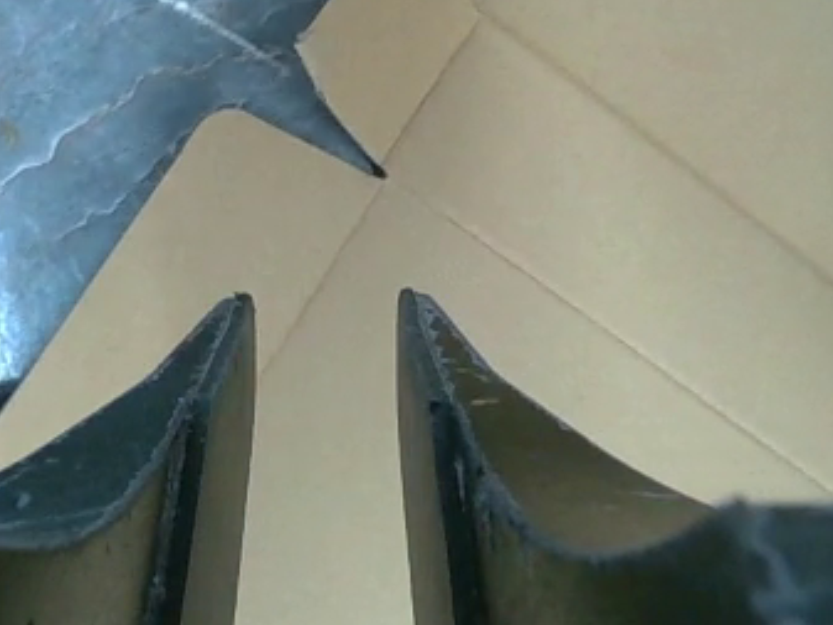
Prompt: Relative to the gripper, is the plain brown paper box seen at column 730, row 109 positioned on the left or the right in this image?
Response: right

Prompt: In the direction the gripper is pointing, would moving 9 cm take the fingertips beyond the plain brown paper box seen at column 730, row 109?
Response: no

